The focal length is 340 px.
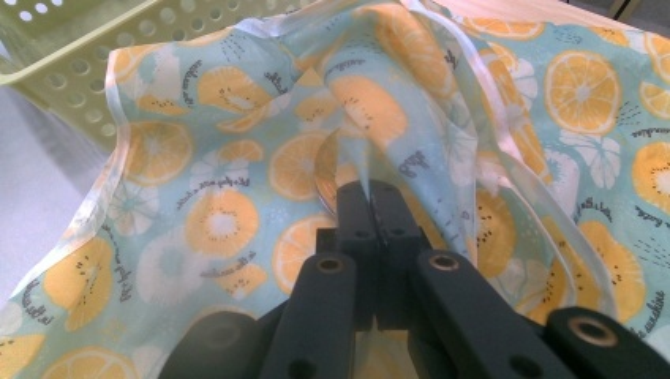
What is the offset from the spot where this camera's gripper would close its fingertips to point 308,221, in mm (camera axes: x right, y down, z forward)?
(-24, 13, 93)

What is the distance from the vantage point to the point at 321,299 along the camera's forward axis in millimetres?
60

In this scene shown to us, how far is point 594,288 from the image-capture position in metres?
0.125

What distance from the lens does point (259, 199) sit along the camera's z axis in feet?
0.716

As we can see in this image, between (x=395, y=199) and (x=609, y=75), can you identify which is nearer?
(x=395, y=199)

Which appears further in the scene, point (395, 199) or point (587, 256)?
point (587, 256)

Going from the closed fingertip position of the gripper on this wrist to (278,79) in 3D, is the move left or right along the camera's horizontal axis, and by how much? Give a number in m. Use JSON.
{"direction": "left", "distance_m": 0.036}

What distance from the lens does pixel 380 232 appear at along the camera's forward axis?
8.4 cm

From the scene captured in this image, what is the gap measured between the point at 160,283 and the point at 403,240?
168 mm

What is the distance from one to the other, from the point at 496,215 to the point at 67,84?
9.23 inches

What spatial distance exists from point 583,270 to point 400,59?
10.5 cm

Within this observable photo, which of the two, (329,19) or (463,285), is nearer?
(463,285)

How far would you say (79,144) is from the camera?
0.261m

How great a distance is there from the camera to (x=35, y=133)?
271mm

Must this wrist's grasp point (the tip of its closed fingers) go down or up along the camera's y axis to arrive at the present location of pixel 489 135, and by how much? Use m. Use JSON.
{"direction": "up", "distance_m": 0.026}

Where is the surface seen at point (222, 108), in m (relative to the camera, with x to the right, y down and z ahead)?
(-0.059, -0.042, 0.179)

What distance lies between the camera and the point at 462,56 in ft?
0.405

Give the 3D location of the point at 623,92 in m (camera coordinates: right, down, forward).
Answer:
(0.165, -0.055, 0.195)

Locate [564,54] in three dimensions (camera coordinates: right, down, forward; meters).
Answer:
(0.132, -0.077, 0.195)

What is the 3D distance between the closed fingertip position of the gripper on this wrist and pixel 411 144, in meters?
0.027

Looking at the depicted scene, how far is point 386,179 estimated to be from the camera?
0.358 feet

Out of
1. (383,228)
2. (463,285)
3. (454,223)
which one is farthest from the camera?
(454,223)

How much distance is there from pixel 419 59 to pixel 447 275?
0.092 metres

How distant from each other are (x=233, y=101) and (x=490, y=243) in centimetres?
13.7

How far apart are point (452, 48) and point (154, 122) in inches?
5.88

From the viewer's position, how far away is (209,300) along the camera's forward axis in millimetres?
190

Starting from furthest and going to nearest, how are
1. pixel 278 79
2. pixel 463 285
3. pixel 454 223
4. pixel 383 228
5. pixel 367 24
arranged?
pixel 278 79, pixel 367 24, pixel 454 223, pixel 383 228, pixel 463 285
